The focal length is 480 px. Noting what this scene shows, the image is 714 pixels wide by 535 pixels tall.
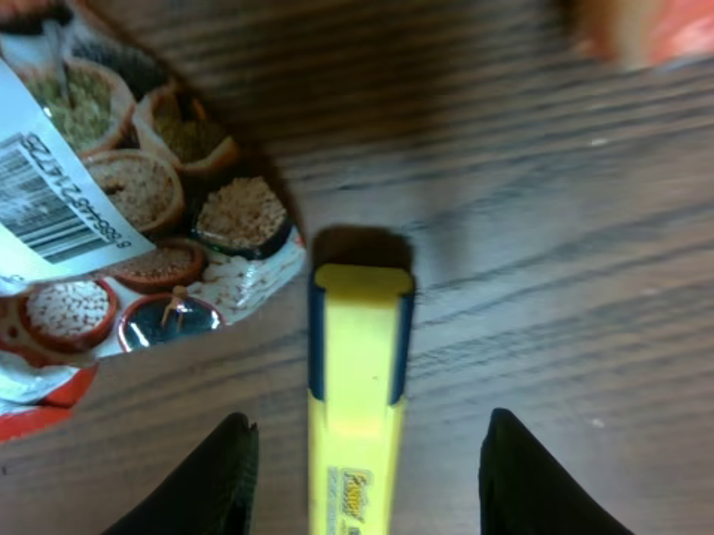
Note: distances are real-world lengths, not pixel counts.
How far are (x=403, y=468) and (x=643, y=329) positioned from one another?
0.082m

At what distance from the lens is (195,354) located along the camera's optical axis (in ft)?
0.439

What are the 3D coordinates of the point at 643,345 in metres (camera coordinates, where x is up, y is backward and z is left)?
(-0.020, -0.121, -0.072)

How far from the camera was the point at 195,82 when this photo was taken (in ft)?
0.310

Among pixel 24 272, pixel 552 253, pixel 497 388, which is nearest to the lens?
pixel 24 272

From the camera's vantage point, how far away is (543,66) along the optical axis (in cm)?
8.9

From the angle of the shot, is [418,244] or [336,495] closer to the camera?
[418,244]

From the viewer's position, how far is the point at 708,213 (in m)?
0.102

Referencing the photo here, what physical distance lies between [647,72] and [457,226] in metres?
0.045

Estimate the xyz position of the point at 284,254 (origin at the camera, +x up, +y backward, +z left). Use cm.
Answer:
(0.3, -10.2, 1.5)

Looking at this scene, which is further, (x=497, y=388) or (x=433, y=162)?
(x=497, y=388)

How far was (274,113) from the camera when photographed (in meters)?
0.097

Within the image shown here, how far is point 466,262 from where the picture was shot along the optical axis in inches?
4.42

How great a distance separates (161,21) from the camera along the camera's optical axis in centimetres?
8.9

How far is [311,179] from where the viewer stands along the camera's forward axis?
104 mm

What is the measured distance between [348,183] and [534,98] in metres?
0.040

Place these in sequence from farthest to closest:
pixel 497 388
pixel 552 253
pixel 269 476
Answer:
1. pixel 269 476
2. pixel 497 388
3. pixel 552 253

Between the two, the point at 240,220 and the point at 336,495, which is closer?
the point at 240,220

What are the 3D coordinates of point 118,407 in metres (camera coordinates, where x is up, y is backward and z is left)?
(-0.044, -0.149, 0.074)

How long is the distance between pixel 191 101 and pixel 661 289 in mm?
110

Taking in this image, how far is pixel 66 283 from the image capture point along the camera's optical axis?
102 millimetres
